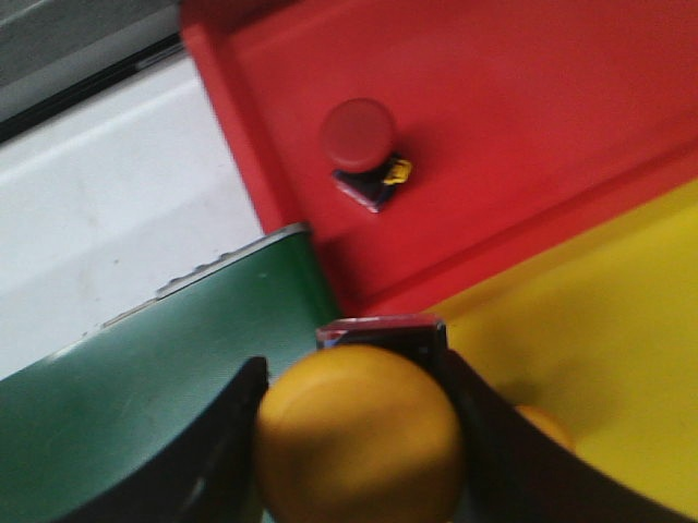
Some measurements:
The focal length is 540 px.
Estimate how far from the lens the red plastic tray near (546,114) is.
329 millimeters

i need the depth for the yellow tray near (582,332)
303 millimeters

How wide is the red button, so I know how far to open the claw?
37 millimeters

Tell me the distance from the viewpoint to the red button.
264 millimeters

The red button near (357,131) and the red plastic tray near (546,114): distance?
136 millimeters

